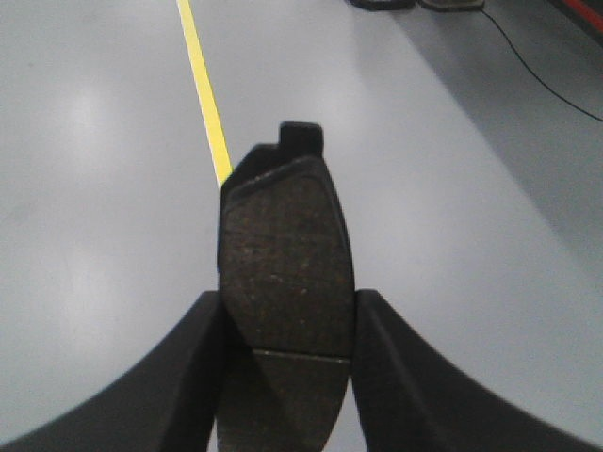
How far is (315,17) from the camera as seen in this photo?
7.354ft

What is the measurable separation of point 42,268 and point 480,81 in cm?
181.5

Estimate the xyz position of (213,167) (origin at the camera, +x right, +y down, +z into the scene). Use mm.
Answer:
(-249, -127, 1511)

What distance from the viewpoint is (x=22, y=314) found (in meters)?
1.138

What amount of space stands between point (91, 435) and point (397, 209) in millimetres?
1462

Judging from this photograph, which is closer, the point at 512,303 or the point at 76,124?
the point at 512,303

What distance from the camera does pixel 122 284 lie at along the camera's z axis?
1210 millimetres

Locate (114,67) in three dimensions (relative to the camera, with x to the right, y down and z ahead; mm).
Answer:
(-683, -543, 1821)

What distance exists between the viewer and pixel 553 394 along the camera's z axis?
1143mm

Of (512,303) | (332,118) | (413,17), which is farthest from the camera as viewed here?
(413,17)

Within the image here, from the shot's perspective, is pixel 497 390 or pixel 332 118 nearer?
pixel 497 390

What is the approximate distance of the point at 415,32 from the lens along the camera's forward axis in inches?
88.47

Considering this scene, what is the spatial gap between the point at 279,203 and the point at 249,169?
0.046ft

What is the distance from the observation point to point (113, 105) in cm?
166.7

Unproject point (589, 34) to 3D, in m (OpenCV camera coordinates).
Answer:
(1.537, -0.883, 2.386)

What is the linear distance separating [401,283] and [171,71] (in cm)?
121.1

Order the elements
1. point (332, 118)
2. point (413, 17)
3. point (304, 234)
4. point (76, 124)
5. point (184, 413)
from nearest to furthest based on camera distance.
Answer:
point (184, 413) < point (304, 234) < point (76, 124) < point (332, 118) < point (413, 17)

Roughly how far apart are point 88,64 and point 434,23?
1.630m

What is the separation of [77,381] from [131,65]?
124.6cm

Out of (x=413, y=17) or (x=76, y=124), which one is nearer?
(x=76, y=124)

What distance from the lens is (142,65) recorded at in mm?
1847

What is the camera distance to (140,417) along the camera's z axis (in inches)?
2.88

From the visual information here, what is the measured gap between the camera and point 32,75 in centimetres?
174.0
